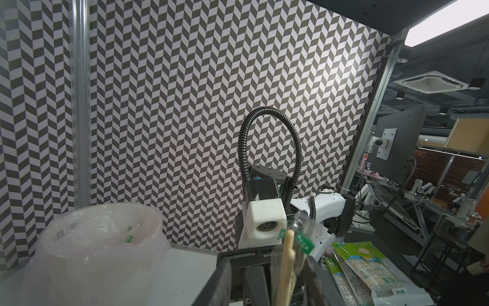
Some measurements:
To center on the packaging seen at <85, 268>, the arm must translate left.
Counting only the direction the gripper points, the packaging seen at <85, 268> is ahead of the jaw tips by 119 millimeters.
